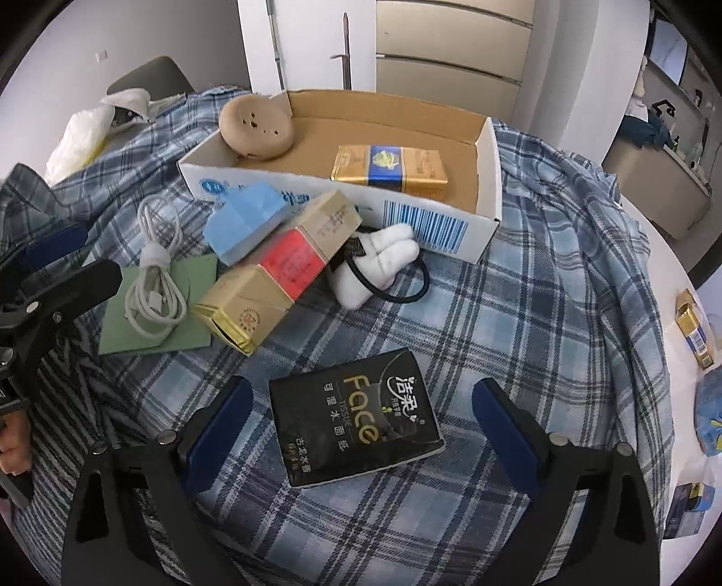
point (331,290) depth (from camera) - 157 mm
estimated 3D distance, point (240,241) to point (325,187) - 64 mm
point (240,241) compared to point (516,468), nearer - Point (516,468)
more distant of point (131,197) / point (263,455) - Point (131,197)
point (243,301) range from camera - 99 mm
